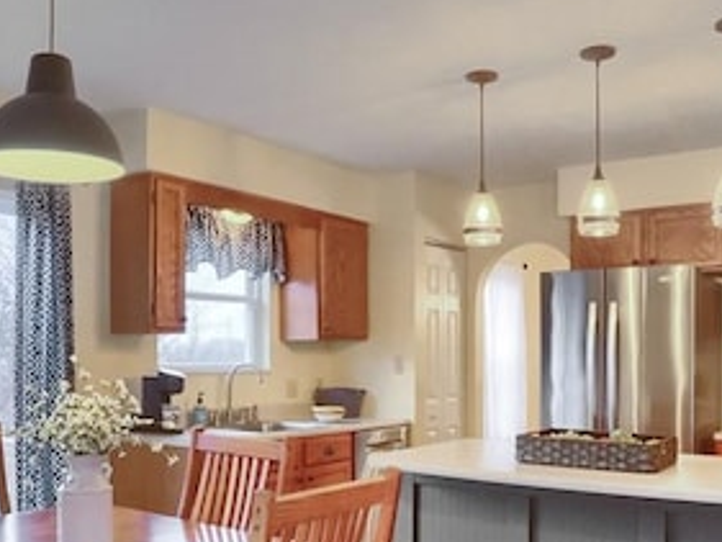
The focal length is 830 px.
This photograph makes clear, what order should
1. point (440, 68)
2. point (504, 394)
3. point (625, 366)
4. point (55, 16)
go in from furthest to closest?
point (504, 394)
point (625, 366)
point (440, 68)
point (55, 16)

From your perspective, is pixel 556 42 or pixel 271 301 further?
pixel 271 301

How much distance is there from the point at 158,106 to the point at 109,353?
1.25 m

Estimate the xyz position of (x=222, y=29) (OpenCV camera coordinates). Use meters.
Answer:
(-0.51, -0.87, 3.14)

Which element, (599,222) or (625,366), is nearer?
(599,222)

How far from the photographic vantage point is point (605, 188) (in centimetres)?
325

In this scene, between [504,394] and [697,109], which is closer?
[697,109]

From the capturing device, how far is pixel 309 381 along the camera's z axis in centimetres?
549

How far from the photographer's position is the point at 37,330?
148 inches

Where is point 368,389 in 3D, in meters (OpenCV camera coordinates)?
(0.05, 0.81, 5.53)

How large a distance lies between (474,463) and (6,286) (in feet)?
7.56

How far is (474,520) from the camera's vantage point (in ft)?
10.2

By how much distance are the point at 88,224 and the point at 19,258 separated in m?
0.50

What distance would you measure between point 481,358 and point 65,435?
4439 mm

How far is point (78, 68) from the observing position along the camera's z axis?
355cm

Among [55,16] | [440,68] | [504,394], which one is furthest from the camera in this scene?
[504,394]

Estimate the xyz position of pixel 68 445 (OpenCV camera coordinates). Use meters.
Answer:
(-0.79, 0.47, 2.17)

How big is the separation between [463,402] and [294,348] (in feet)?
4.69

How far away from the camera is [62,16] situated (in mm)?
3017

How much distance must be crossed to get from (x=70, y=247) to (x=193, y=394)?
119cm

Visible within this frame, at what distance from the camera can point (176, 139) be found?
168 inches

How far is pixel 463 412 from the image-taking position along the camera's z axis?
237 inches

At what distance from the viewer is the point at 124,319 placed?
4128mm
